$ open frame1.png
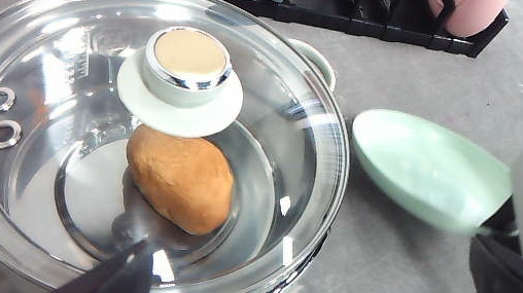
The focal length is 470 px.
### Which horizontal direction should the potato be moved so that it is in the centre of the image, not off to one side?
right

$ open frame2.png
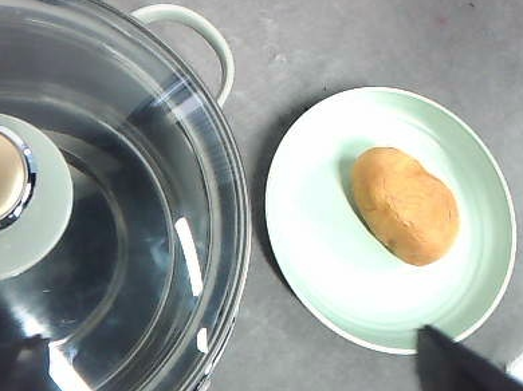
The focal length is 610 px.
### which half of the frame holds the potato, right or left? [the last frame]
right

